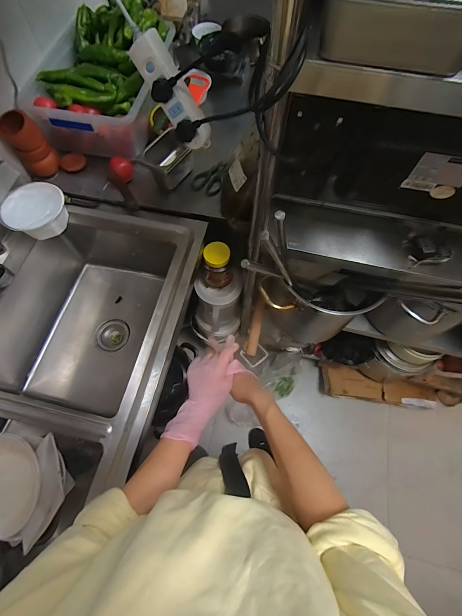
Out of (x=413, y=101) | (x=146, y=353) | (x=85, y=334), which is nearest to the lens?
(x=413, y=101)

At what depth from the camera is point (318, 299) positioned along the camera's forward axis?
941 mm

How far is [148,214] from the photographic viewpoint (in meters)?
0.897

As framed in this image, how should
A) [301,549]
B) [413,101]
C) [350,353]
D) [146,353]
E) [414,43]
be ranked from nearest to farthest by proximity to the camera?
[301,549] < [414,43] < [413,101] < [146,353] < [350,353]

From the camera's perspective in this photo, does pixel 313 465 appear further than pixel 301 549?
Yes

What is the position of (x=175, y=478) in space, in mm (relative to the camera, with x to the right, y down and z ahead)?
(-82, 251, 429)

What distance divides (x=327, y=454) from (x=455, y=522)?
2.003 ft

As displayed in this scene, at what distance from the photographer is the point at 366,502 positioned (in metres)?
1.241

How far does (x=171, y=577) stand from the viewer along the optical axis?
0.236 m

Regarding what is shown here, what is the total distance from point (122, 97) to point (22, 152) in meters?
0.358

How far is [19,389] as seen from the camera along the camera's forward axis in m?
0.878

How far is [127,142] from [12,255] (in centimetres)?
47.7

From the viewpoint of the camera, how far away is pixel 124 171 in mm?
886

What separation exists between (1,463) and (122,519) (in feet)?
2.085

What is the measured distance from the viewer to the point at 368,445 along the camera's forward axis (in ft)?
4.381

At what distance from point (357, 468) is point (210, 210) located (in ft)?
4.150

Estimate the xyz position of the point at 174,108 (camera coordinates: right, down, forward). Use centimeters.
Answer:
(-9.9, -34.7, 50.8)

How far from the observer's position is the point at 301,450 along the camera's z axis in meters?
0.408

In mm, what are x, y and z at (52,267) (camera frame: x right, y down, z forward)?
(-582, -132, 948)

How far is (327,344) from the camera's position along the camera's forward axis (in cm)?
122.0

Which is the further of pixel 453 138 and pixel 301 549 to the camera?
pixel 453 138

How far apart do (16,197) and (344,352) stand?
1242 mm

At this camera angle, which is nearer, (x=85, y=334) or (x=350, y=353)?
(x=85, y=334)
